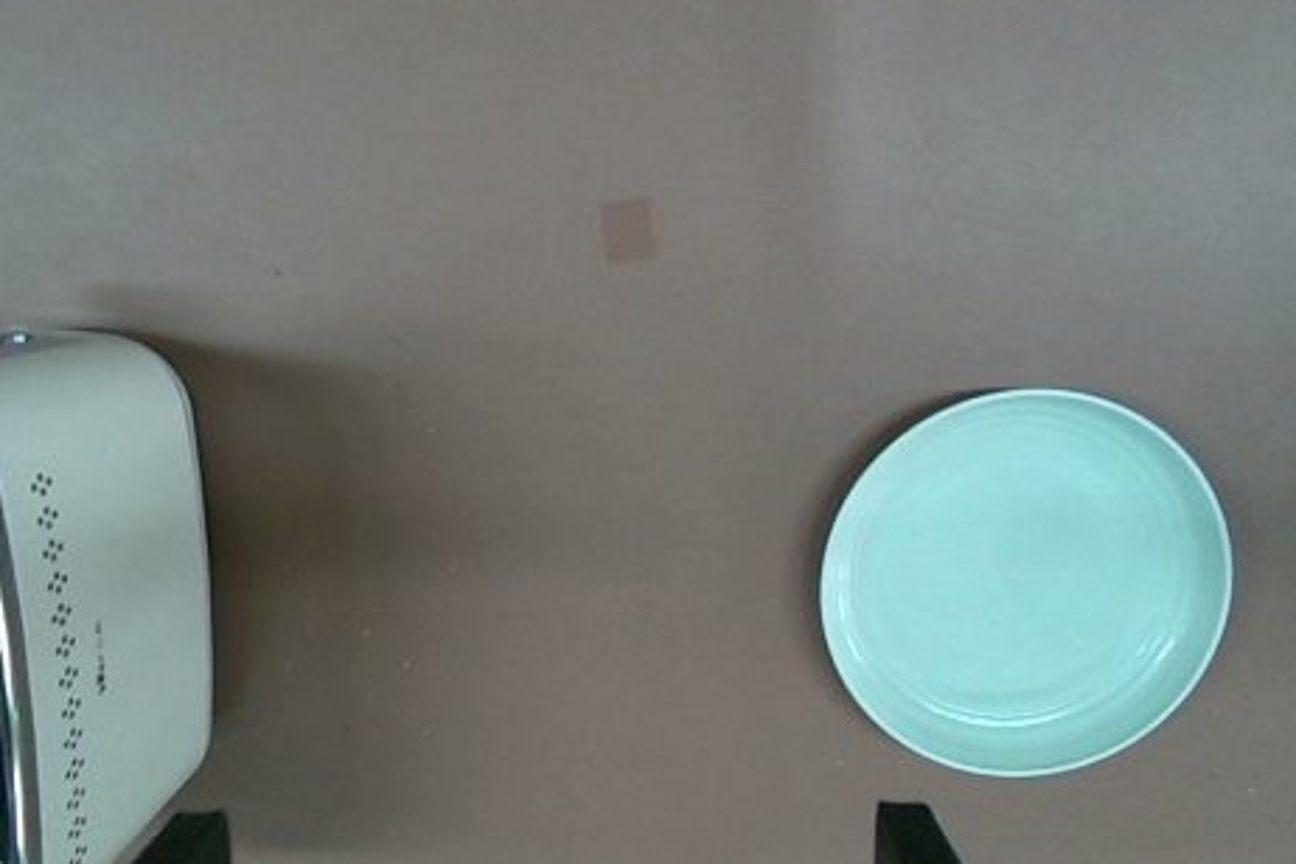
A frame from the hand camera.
Input: Which side edge, left or right, would the pale green plate seen at (1028, 562) leave the frame through if it took the longest horizontal path out?
Output: left
Input: If air were blown at the pale green plate seen at (1028, 562) from the outside inward toward the photo's middle, which way would the pale green plate seen at (1028, 562) be pushed, left or right?
Output: left
